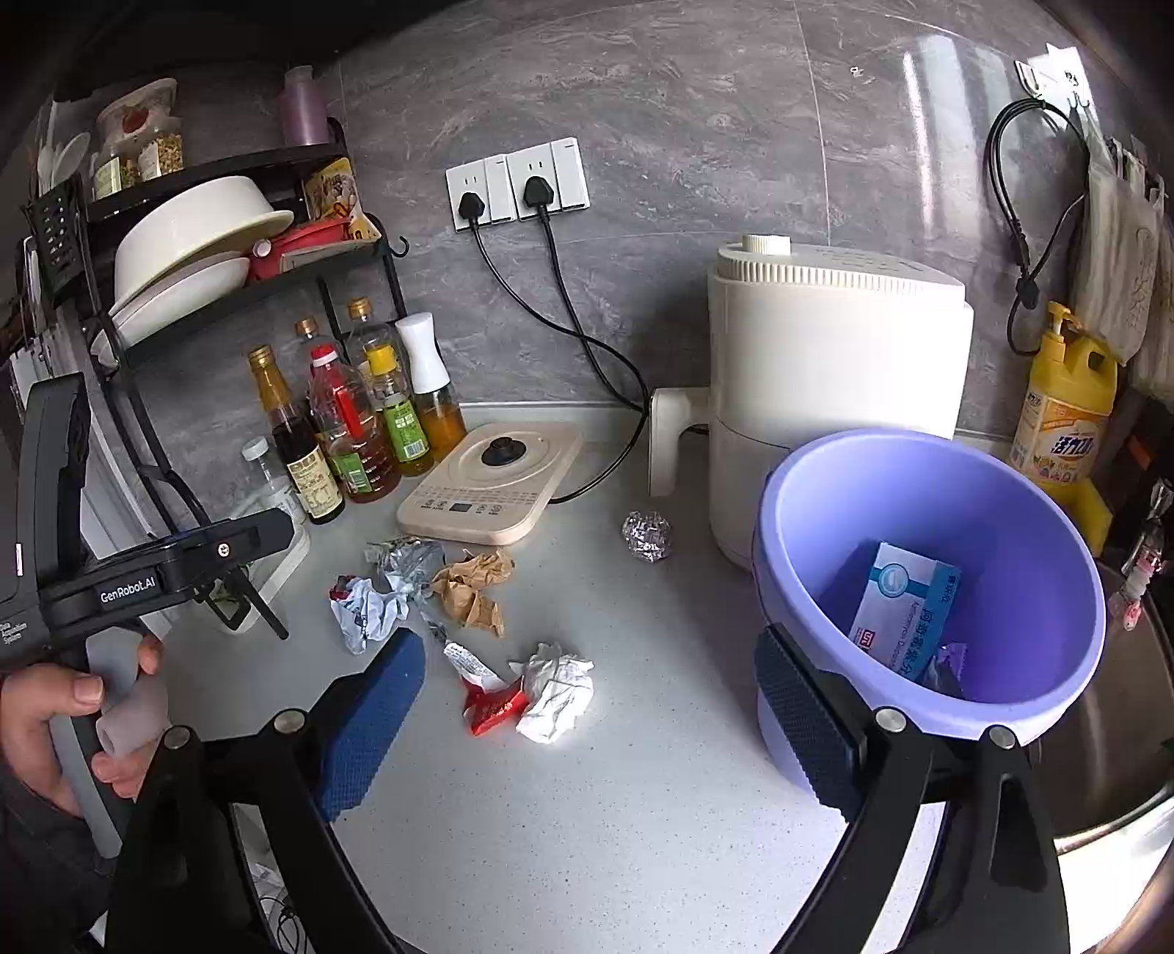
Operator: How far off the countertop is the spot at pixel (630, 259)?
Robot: It's 0.232 meters up.
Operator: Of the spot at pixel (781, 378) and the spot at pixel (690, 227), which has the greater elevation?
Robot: The spot at pixel (690, 227) is higher.
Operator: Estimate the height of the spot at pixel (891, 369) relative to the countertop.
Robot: It's 0.196 meters up.
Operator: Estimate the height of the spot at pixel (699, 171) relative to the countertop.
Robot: Its height is 0.328 meters.
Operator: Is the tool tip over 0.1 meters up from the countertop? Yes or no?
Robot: yes
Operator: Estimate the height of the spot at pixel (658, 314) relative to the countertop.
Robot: It's 0.165 meters up.
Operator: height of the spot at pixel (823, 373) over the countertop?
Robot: It's 0.188 meters up.
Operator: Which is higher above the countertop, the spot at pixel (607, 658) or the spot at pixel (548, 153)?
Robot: It's the spot at pixel (548, 153).
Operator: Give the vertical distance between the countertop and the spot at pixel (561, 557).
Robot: Its height is 0.000 meters.
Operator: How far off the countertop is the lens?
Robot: The camera is at 0.288 meters.
